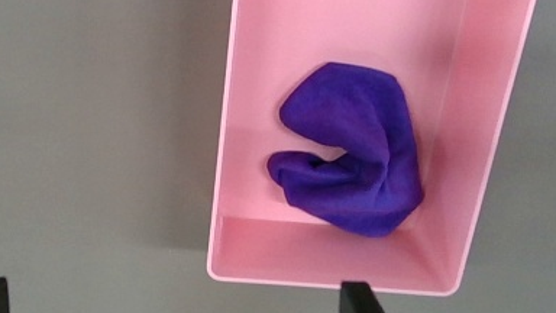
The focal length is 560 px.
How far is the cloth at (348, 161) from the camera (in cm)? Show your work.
Actual size ≈ 16.7 cm
Opposite edges: (334, 225), (370, 68)
Size in pixels = √((370 - 334)² + (225 - 68)²) = 161 px
Distance = focal length · actual size / size in pixels = 560 · 16.7 / 161 = 58.1 cm
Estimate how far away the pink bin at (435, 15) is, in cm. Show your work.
Actual size ≈ 25.5 cm
Opposite edges: (223, 101), (499, 129)
Size in pixels = √((499 - 223)² + (129 - 101)²) = 277 px
Distance = focal length · actual size / size in pixels = 560 · 25.5 / 277 = 51.6 cm
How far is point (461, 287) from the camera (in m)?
0.64
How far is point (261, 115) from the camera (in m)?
0.58
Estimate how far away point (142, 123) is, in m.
0.58
